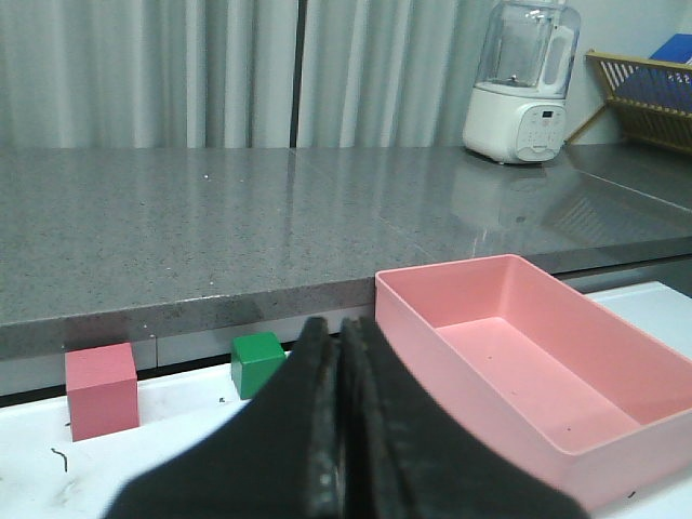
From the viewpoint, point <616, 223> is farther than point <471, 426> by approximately 0.46 meters.
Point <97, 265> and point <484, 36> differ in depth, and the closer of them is point <97, 265>.
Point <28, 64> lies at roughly 0.98 meters from the camera.
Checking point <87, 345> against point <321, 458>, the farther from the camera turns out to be point <87, 345>.
